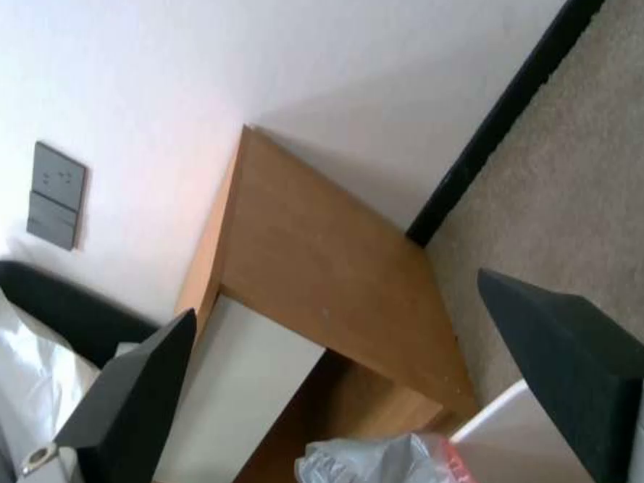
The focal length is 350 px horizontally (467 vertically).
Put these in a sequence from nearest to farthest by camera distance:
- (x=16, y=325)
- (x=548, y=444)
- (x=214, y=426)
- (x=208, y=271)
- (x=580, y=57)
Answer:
(x=548, y=444), (x=208, y=271), (x=214, y=426), (x=580, y=57), (x=16, y=325)

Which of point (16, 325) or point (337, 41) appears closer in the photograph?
point (337, 41)

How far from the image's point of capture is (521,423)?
9.31 inches

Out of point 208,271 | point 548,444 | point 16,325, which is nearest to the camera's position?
point 548,444

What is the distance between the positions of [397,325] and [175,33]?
19.68 inches

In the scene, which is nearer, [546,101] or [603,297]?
[603,297]

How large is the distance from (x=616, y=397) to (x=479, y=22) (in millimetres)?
613

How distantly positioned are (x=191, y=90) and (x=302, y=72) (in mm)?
194

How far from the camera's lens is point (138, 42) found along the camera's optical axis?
0.569m

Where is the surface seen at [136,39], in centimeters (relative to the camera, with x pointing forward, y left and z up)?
(56.8, 30.3, 24.8)

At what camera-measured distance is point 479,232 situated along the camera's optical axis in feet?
2.184

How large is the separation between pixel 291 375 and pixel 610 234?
0.448 metres

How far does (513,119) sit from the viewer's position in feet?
2.152

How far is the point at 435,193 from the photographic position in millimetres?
730

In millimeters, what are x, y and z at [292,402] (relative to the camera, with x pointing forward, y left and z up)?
(838, 71, -289)

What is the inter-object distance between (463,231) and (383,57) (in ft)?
0.975

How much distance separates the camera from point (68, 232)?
0.725 metres

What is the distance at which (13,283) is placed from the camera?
2.421 feet

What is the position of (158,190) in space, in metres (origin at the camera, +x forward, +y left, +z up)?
(0.696, 0.327, 0.077)

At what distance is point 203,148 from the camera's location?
659 mm

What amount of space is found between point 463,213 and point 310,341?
42.6 centimetres

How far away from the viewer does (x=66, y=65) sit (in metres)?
0.580

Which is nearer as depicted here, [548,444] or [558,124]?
[548,444]
